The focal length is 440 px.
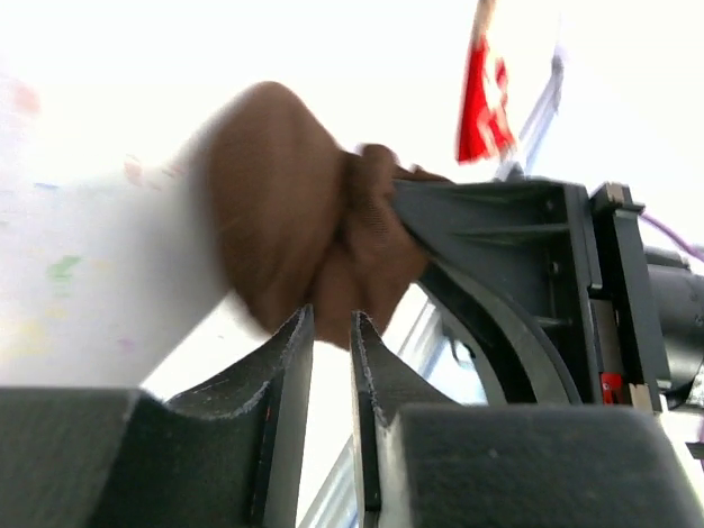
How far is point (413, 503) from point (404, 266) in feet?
0.511

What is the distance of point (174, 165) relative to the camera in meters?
0.126

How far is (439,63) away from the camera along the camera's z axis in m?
0.258

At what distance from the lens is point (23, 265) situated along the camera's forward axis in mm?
99

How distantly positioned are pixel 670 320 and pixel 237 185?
165 mm

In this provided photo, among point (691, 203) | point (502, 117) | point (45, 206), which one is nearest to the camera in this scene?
point (45, 206)

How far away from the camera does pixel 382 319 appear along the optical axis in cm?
19.4

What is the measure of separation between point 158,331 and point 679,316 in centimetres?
18.7

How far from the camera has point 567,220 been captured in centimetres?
17.3

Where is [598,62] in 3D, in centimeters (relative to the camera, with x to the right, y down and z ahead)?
(29.9, -24.5, 53.1)

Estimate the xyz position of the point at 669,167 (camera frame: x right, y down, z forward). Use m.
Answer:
(0.421, -0.127, 0.580)

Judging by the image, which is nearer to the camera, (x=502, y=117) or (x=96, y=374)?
(x=96, y=374)

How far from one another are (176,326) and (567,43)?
0.582 metres

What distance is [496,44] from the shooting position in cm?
29.8

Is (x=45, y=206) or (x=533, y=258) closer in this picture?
(x=45, y=206)

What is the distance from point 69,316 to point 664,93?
25.14 inches

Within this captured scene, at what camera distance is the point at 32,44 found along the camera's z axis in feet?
0.295

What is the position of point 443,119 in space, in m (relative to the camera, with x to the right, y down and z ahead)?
(0.059, -0.093, 0.285)

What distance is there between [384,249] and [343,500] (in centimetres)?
20.5

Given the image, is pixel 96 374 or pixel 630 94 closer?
pixel 96 374

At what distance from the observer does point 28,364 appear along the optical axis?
10.5 cm

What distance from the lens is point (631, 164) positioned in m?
0.607

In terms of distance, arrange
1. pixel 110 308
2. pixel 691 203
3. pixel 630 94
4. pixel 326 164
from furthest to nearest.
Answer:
pixel 691 203 → pixel 630 94 → pixel 326 164 → pixel 110 308
